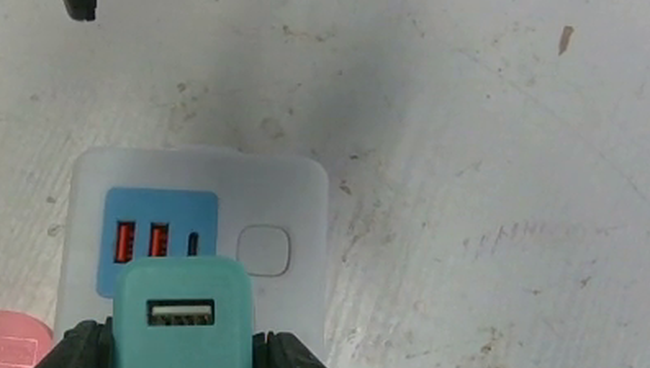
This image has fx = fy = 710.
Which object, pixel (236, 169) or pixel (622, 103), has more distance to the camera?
Pixel (622, 103)
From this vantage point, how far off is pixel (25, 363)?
19.8 cm
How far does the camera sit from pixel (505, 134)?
26.7 cm
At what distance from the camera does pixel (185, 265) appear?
13.0 cm
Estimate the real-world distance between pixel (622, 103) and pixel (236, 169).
14.6 cm
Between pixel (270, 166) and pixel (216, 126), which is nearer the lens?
Pixel (270, 166)
